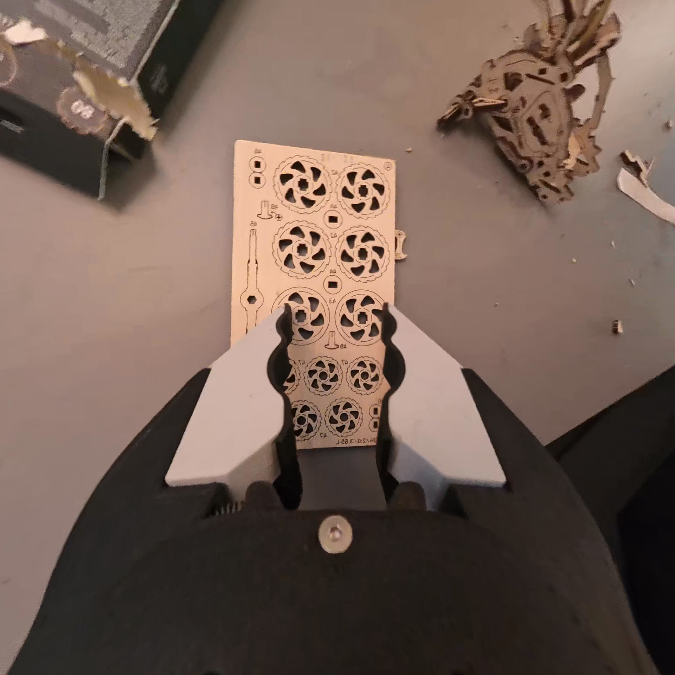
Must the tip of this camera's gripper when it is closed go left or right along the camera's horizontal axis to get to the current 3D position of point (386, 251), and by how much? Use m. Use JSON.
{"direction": "right", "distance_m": 0.029}

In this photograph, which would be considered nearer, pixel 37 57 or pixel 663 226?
pixel 37 57

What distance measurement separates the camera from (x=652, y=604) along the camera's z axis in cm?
18.5

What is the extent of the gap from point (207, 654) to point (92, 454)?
0.463 ft

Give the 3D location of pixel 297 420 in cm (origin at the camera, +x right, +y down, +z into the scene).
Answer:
(-2.2, 4.6, 15.6)

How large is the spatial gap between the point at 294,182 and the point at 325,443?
14.6 centimetres

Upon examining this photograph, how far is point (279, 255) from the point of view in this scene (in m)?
0.154

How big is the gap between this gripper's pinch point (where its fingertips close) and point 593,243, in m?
0.205

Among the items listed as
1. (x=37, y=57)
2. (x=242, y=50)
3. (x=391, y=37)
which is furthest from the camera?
(x=391, y=37)

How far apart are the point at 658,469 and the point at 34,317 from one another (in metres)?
0.406

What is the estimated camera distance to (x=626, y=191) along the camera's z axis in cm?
21.7

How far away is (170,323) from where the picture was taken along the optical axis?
145 millimetres

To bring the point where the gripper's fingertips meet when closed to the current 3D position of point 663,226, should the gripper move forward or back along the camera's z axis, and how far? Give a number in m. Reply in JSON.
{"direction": "forward", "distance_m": 0.074}

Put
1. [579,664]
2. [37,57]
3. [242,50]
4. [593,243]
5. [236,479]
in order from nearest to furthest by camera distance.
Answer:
1. [579,664]
2. [236,479]
3. [37,57]
4. [242,50]
5. [593,243]

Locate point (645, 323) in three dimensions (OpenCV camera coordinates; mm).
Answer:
(237, -10, 218)

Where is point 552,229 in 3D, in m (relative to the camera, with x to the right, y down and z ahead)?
(0.153, -0.077, 0.201)

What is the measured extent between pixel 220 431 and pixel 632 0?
422mm

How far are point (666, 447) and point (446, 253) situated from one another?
0.757 ft

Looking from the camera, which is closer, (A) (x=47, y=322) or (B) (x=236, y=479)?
(B) (x=236, y=479)

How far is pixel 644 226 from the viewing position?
221 mm

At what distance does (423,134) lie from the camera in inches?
7.11

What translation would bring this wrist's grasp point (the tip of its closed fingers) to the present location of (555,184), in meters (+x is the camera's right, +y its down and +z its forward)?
(0.143, -0.084, 0.034)

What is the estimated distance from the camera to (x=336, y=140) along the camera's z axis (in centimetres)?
16.8

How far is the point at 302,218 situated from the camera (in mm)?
158

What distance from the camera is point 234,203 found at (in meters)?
0.151

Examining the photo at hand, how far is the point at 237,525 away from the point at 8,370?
15.5 centimetres

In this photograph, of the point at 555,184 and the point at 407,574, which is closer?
the point at 407,574
